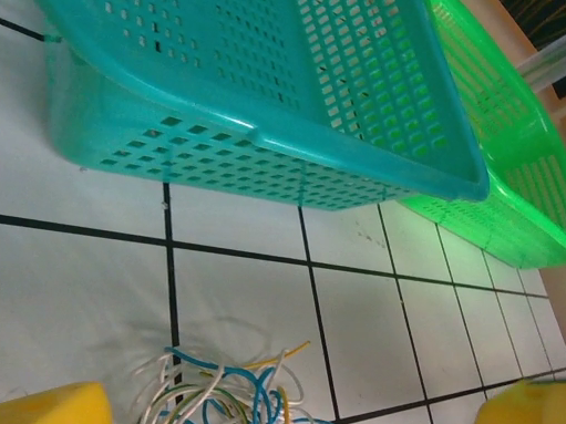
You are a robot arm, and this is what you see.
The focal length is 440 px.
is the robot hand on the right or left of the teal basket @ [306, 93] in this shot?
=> right
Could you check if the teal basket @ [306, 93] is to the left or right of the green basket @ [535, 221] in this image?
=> left
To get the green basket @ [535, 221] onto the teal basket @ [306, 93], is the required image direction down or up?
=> up
